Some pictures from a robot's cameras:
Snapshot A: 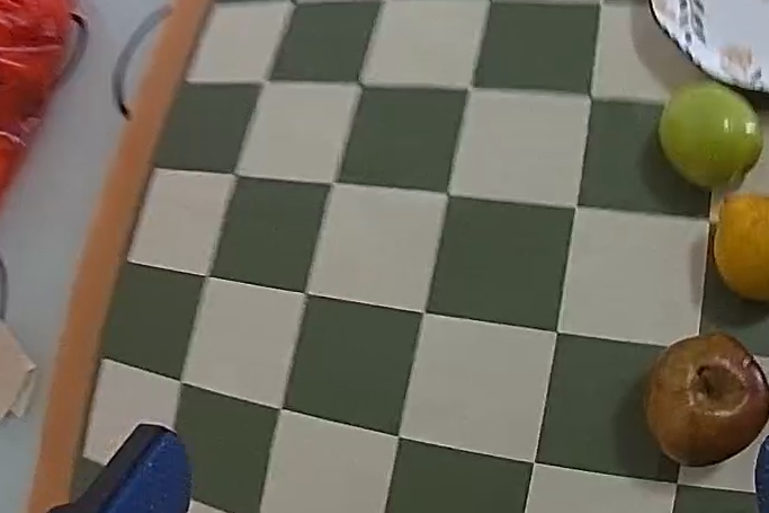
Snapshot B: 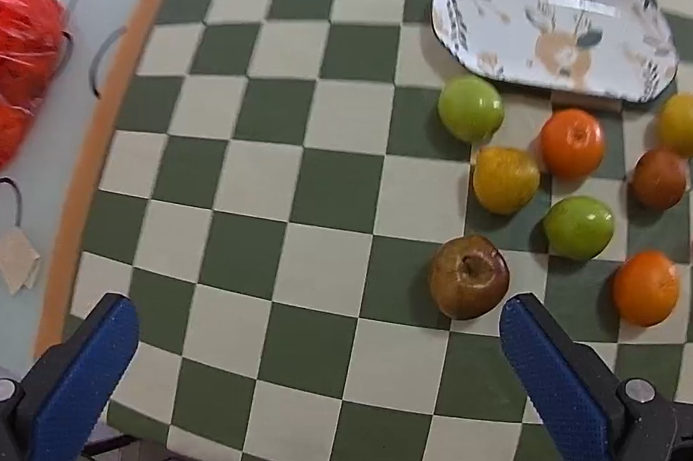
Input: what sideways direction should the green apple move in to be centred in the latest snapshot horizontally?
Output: Left
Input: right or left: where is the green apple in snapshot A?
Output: Right
